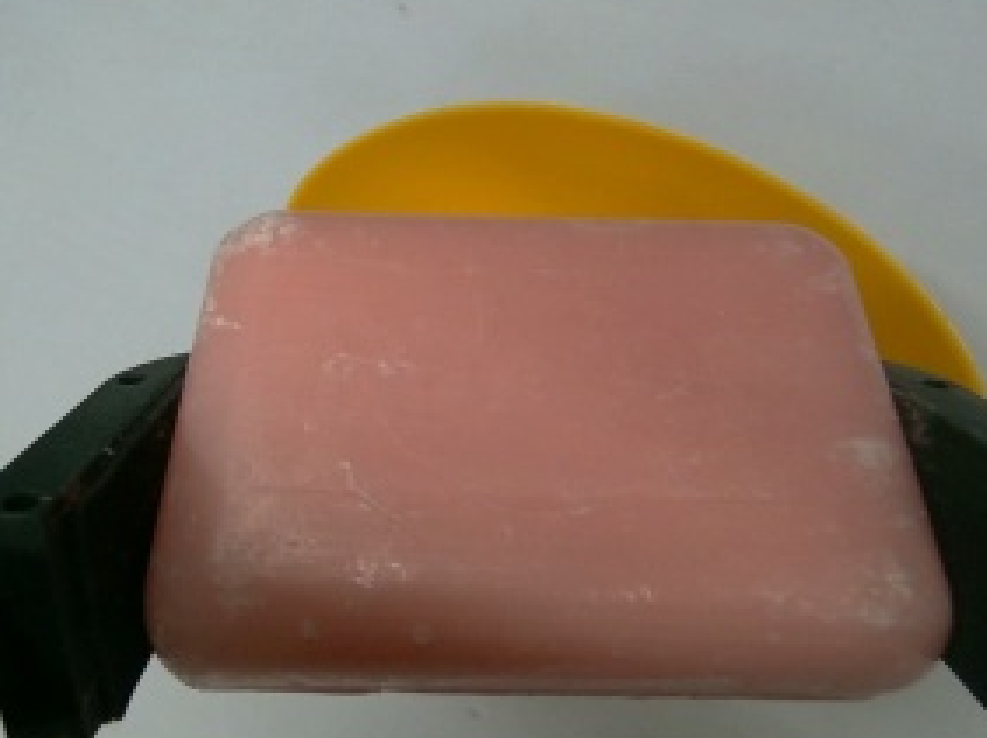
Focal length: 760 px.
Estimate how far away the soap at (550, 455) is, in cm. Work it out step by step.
Actual size ≈ 4.8 cm
Opposite edges: (548, 690), (554, 221)
Size in the image = √((554 - 548)² + (690 - 221)²) = 469 px
Depth = focal length · actual size / size in the image = 760 · 4.8 / 469 = 7.8 cm
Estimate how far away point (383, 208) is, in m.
0.160
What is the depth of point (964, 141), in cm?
17.4
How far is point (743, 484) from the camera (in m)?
0.071
